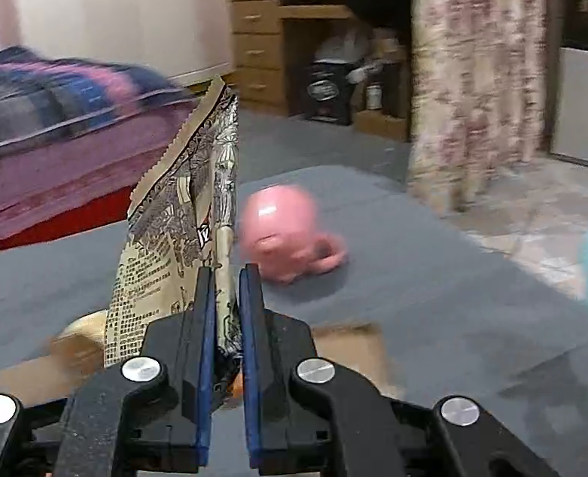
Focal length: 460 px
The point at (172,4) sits 2.68 m from the camera.
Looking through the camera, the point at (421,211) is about 0.55 m away.
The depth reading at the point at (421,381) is 0.34 m.
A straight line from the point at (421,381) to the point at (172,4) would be 2.98 m long.
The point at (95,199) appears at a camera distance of 1.24 m.
